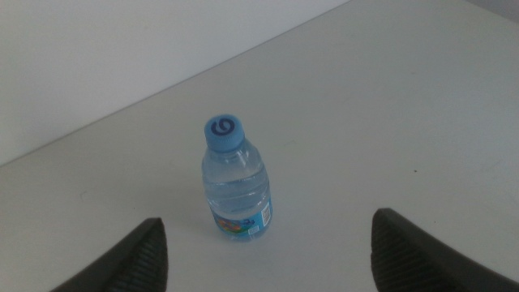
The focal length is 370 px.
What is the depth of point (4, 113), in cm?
47.4
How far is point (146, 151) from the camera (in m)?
0.516
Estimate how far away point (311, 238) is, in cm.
40.7
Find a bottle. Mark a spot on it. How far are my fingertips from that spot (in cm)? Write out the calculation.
Where the fingertips would meet: at (274, 235), depth ≈ 11.9 cm
Bottle: at (236, 182), depth ≈ 32.6 cm
Ahead = object depth - fingertip depth = 32.6 - 11.9 = 20.7 cm
Right of the fingertips ≈ -2.8 cm
Down from the fingertips ≈ 0.3 cm
Total distance = √(ahead² + right² + down²) = √(20.7² + (-2.8)² + 0.3²) = 20.9 cm
